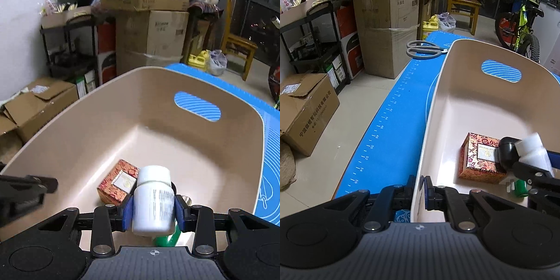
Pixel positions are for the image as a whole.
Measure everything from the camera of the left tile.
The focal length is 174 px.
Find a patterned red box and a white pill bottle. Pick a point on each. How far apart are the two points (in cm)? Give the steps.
Patterned red box: at (115, 184), depth: about 21.0 cm
White pill bottle: at (153, 205), depth: about 11.9 cm
Difference in the image plane: about 4.8 cm
Depth difference = 21.0 - 11.9 = 9.1 cm
Straight-line distance = sqrt(difference in the image plane^2 + depth difference^2) = sqrt(4.8^2 + 9.1^2) = 10.3 cm
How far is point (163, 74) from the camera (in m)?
0.252
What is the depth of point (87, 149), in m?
0.230
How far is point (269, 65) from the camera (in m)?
2.187
